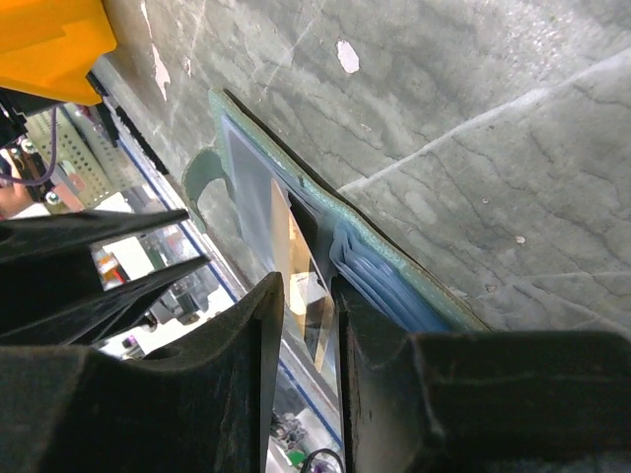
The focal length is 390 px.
[request] When you look at this picture and think about how far things are from the camera, which would you say is nearer, point (501, 225) or point (319, 102)? Tell me briefly.
[reply] Point (501, 225) is the nearer one.
[request] What's the distance from my viewpoint to point (434, 54)? In centimetres, please. Tell me briefly.
[reply] Roughly 7.1 cm from the viewpoint.
[request] Which is the more distant of point (442, 199) and point (231, 153)? Tell me briefly.
[reply] That would be point (231, 153).
[request] Less than 20 cm from the camera: is that where point (236, 344) is? True or false?
[reply] True.
